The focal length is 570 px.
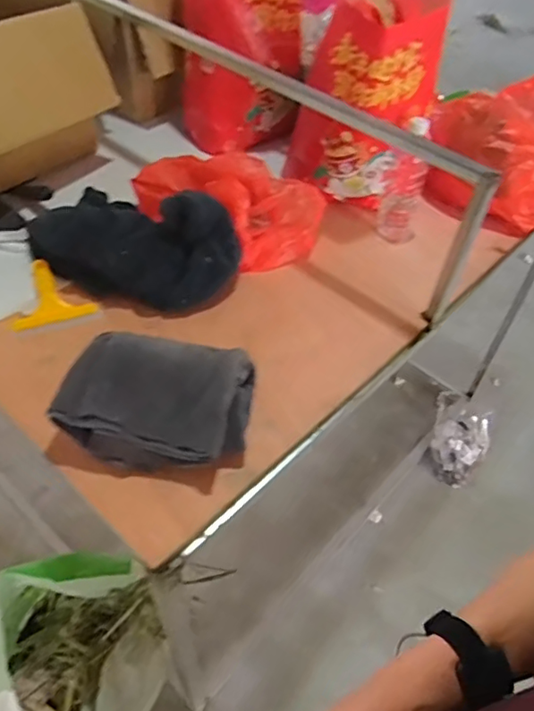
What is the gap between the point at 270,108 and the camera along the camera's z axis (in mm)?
1235

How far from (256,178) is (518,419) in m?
1.398

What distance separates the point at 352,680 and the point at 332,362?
0.881 meters

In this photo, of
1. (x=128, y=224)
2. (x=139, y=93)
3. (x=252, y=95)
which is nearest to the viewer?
(x=128, y=224)

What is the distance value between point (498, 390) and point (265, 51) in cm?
137.3

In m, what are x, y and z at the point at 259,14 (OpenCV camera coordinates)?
(-0.014, -0.663, 1.108)

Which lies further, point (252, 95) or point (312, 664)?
point (312, 664)

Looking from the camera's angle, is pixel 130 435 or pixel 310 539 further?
pixel 310 539

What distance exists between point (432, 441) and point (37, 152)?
127.6 centimetres

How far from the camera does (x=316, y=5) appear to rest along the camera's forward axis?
1079 millimetres

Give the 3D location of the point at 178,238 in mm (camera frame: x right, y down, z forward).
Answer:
(-146, -193, 938)

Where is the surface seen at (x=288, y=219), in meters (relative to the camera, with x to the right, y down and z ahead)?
(0.038, -0.242, 1.009)

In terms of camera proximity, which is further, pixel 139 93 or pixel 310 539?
pixel 310 539

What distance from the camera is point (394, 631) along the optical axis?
1.427m

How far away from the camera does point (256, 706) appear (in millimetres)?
1243

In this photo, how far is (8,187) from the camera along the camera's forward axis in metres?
1.132

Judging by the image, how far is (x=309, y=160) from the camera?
1.115 meters

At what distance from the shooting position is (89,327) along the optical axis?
0.882 meters

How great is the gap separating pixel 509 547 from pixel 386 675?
4.553 feet

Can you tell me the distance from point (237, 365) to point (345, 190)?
1.746 feet

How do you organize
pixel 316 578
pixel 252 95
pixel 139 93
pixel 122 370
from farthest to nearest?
pixel 316 578 → pixel 139 93 → pixel 252 95 → pixel 122 370

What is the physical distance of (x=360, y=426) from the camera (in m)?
1.759

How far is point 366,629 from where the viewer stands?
55.76 inches
